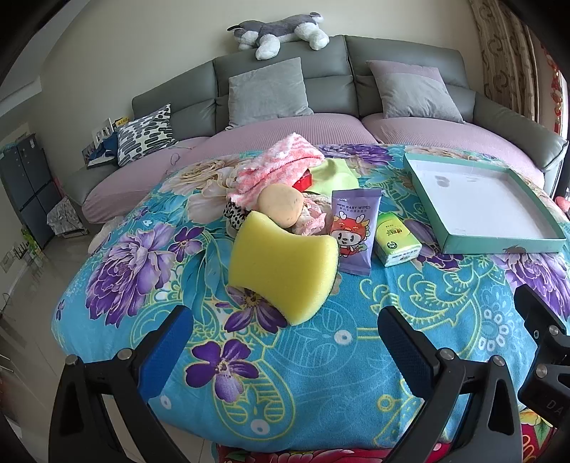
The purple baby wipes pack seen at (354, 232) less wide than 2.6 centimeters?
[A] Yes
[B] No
B
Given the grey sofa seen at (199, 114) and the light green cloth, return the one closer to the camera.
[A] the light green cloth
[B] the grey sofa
A
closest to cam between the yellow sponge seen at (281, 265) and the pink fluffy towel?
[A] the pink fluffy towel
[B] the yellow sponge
B
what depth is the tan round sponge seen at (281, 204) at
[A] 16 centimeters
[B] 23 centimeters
B
